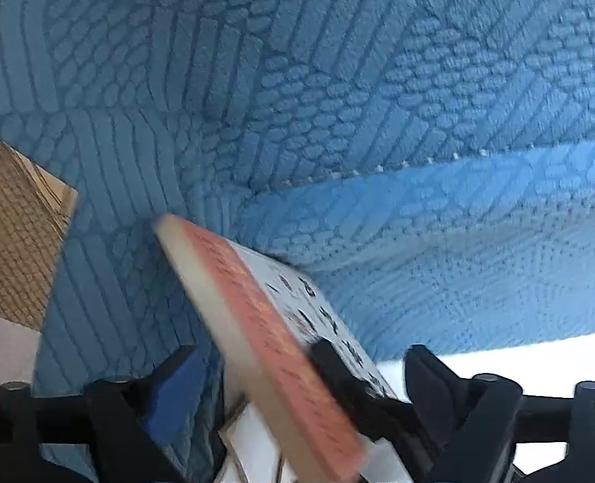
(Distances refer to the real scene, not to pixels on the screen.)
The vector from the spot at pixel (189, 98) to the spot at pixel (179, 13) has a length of 5.0 centimeters.
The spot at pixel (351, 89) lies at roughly 24.6 centimeters from the camera.
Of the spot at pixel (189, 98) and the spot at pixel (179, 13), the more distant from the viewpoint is the spot at pixel (189, 98).
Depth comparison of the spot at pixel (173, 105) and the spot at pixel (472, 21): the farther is the spot at pixel (173, 105).
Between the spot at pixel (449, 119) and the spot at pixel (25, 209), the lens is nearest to the spot at pixel (25, 209).
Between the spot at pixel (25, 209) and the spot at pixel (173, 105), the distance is 10.9 centimeters.
